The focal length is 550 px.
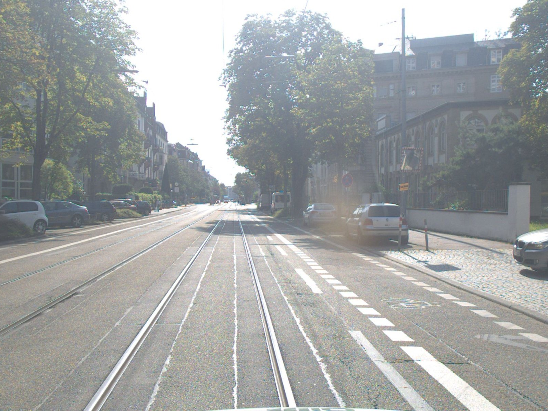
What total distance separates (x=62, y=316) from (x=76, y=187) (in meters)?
51.4

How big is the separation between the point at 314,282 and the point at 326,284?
287 millimetres

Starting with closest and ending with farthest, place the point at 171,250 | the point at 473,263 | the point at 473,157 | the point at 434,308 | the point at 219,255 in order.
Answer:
the point at 434,308, the point at 473,263, the point at 219,255, the point at 171,250, the point at 473,157

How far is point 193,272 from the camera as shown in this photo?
1136 cm

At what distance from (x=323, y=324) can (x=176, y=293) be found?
9.60 ft

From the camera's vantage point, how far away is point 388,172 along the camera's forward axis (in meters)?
54.5

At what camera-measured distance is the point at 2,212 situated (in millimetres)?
23026

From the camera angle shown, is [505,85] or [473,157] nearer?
[505,85]

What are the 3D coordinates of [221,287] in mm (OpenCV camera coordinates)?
(-897, 1316, 9391)

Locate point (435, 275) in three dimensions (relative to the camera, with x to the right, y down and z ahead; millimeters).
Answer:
(3539, 1464, 12111)

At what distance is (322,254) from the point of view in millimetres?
15348

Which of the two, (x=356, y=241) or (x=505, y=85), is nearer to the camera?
(x=356, y=241)

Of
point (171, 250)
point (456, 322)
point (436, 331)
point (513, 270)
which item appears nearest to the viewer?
point (436, 331)

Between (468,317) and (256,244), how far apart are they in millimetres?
11430

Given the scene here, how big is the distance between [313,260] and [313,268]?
1414mm

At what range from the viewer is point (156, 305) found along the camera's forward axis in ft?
25.6

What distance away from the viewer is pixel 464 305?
333 inches

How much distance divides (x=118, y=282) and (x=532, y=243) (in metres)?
8.72

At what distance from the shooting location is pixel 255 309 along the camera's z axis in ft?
25.1

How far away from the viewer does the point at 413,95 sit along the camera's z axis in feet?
219

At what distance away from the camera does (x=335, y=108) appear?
1065 inches

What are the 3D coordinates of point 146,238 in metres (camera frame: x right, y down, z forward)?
(-4.80, 1.20, 20.94)
